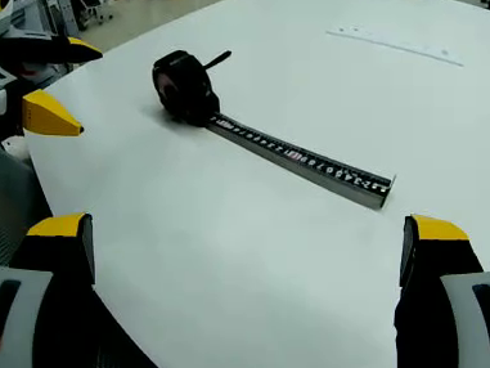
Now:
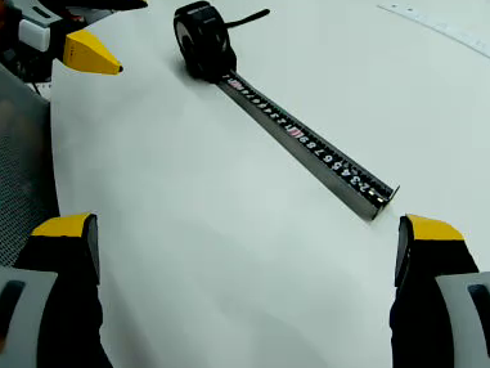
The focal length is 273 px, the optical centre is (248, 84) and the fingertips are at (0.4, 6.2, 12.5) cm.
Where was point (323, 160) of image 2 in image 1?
[326, 172]
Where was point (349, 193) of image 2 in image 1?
[354, 192]
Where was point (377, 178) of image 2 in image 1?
[375, 174]
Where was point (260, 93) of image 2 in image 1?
[250, 128]
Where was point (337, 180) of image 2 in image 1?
[342, 185]
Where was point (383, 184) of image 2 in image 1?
[381, 178]
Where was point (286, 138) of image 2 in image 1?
[286, 162]
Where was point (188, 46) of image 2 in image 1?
[171, 95]
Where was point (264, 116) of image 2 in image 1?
[261, 148]
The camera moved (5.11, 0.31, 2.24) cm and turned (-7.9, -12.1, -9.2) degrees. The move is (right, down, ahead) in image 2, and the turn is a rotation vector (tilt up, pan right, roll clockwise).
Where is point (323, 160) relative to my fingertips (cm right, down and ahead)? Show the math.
In image 1: (326, 172)
Lens distortion: small
Without the rotation = (326, 172) rotated by (7.9, 12.1, 9.2) degrees = (375, 154)
Parallax in x = 375 - 323 = 52 px
Pixels from centre = 375 - 248 = 127 px
Depth = (focal length · move right - pixels from centre · move ahead) / parallax = (273 · 5.11 - 127 · 2.24) / 52 = (1395.03 - 284.48) / 52 = 1110.55 / 52 = 21.4 cm
Right of the camera ≈ 6.2 cm
Down from the camera ≈ 6.3 cm
Offset = (right, down, depth) - fingertips = (6.2, 6.3, 21.4) - (0.4, 6.2, 12.5) = (5.8, 0.1, 8.9) cm
Would the fingertips close on that exact spot? no
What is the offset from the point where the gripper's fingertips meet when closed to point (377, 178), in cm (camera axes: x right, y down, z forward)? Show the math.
In image 1: (375, 174)
Lens distortion: large, but it mostly cancels out here
Without the rotation = (375, 174) rotated by (7.9, 12.1, 9.2) degrees = (431, 168)
Parallax in x = 431 - 377 = 54 px
Pixels from centre = 431 - 248 = 183 px
Depth = (focal length · move right - pixels from centre · move ahead) / parallax = (273 · 5.11 - 183 · 2.24) / 54 = (1395.03 - 409.92) / 54 = 985.11 / 54 = 18.2 cm
Right of the camera ≈ 9.7 cm
Down from the camera ≈ 7.1 cm
Offset = (right, down, depth) - fingertips = (9.7, 7.1, 18.2) - (0.4, 6.2, 12.5) = (9.3, 0.9, 5.7) cm
Would the fingertips close on that exact spot? no
